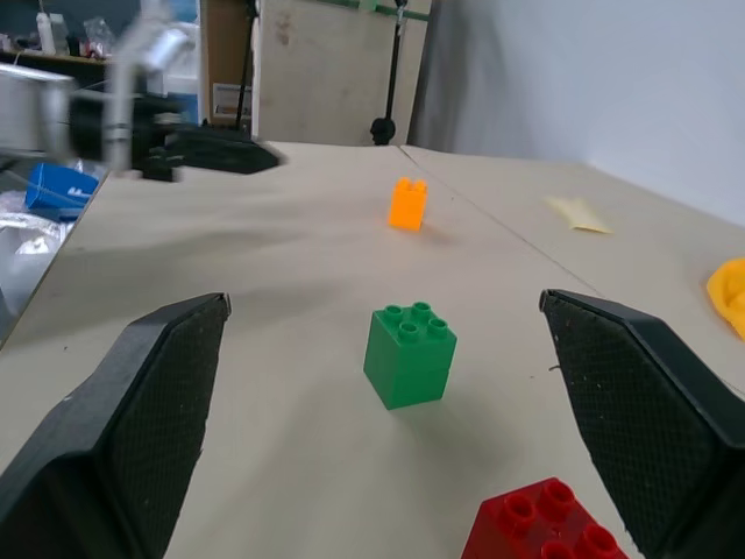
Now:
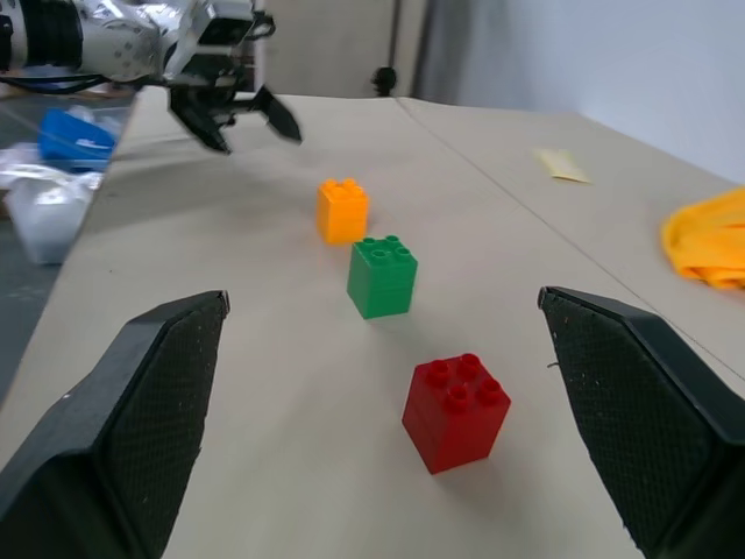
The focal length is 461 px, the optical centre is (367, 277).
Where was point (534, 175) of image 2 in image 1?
[555, 225]
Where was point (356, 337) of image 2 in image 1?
[381, 437]
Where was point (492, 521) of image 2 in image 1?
out of view
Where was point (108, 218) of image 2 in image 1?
[71, 278]
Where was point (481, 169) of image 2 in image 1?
[497, 219]
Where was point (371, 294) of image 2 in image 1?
[399, 379]
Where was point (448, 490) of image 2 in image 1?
out of view
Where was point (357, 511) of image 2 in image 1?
out of view
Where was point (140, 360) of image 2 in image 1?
on the gripper
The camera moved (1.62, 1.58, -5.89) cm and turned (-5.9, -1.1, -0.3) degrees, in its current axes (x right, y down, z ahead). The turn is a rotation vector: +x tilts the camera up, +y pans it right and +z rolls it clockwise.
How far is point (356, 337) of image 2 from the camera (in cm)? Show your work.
Same point in image 1: (381, 437)
Lens distortion: small
Without the rotation = (381, 437) rotated by (5.9, 1.1, 0.3) degrees = (389, 386)
Disparity in y = 386 − 337 = 49 px
Pixels from centre = 386 − 277 = 109 px
Depth = (focal length × move down − pixels from centre × move ahead) ÷ disparity = (461 × 1.58 − 109 × (-5.89)) ÷ 49 = (728.38 − (-642.01)) ÷ 49 = 1370.39 ÷ 49 = 28.0 cm
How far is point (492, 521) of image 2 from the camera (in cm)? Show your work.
Same point in image 1: out of view, so can't triangulate
Depth by eye ≈ 18.4 cm
